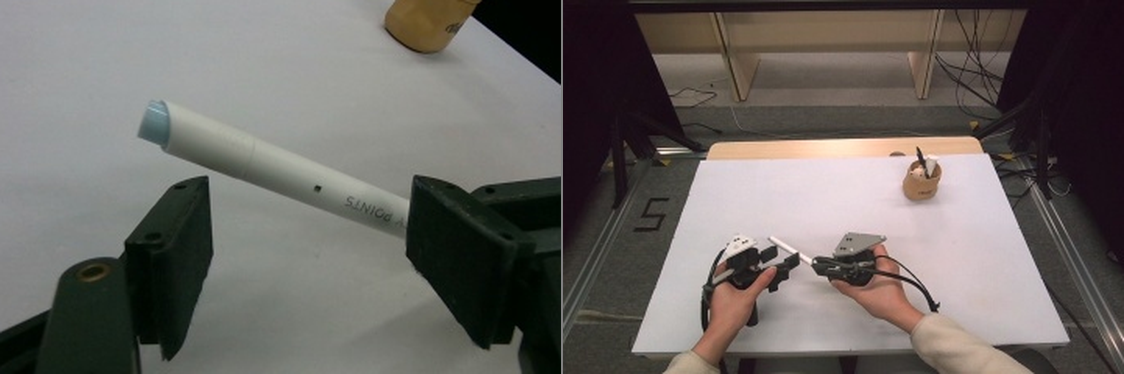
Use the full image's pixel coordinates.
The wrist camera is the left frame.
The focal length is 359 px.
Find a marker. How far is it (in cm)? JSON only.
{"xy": [279, 176], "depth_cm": 10.4}
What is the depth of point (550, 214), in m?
0.11
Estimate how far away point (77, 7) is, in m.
0.23
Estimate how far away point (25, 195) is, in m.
0.14
